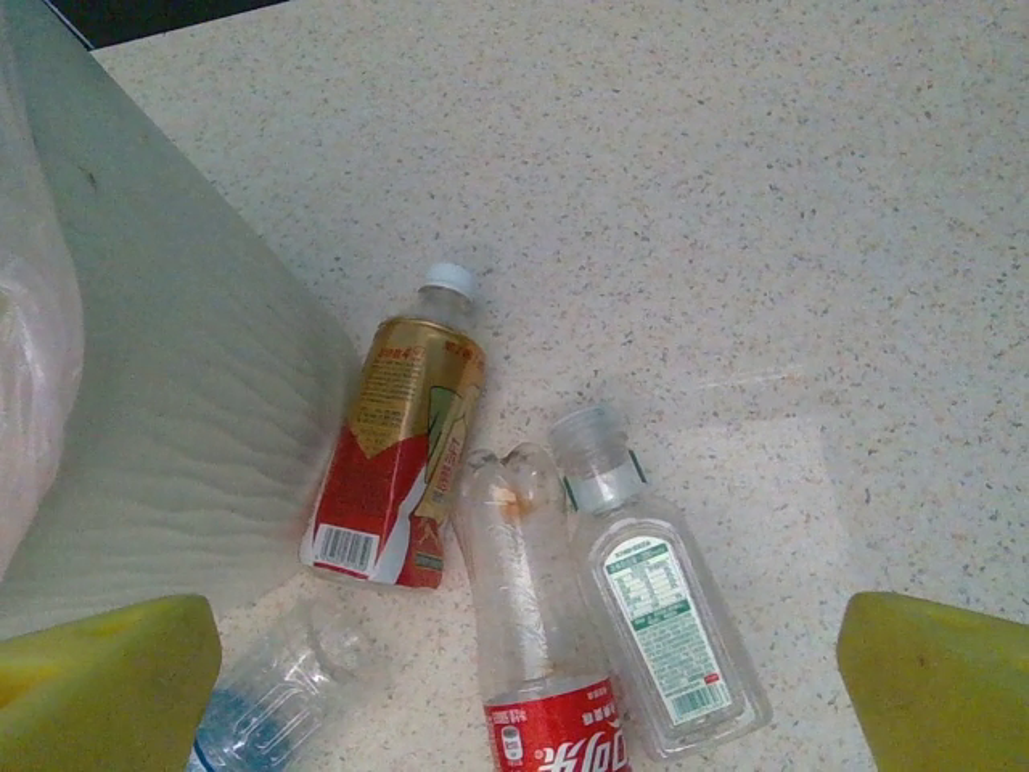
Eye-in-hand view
1. Which side of the red-and-gold bottle seen at (394, 467) needs a block so the white-label bottle seen at (651, 603) can't slide sideways into it, left or right, from the camera's view?
Right.
2. Horizontally in the camera view, the space between the red-and-gold bottle seen at (394, 467) and the white-label bottle seen at (651, 603) lies on which side of the red-and-gold bottle seen at (394, 467), left or right?
Right.
3. A horizontal line sweeps down the photo from the top edge. Which of the white-label bottle seen at (651, 603) or the red-and-gold bottle seen at (394, 467) does it touch first?
The red-and-gold bottle.
